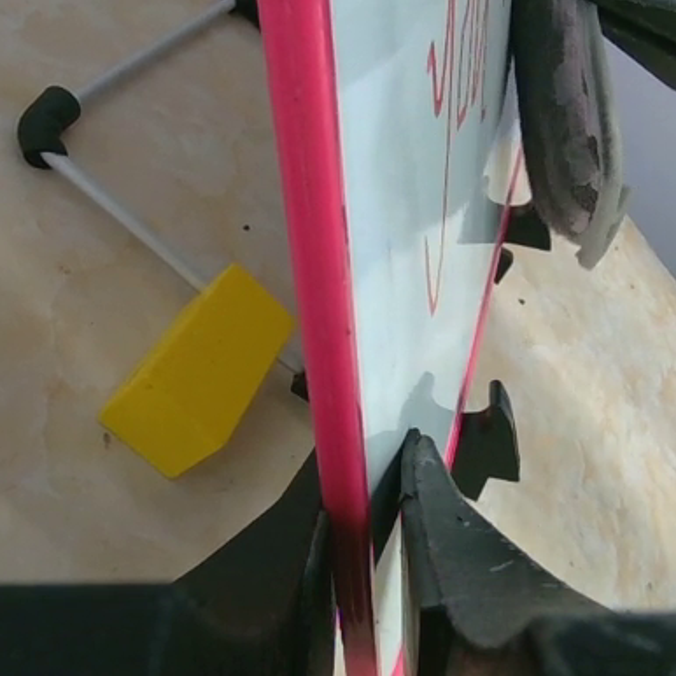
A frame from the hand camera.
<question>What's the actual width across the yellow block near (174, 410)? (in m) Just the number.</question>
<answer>0.026</answer>
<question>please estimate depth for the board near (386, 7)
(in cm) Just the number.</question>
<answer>9.4</answer>
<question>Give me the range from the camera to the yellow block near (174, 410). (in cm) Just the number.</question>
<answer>18.1</answer>
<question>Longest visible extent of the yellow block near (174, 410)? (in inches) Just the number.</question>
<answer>2.2</answer>
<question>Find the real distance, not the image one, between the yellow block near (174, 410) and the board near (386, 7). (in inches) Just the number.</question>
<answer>4.5</answer>
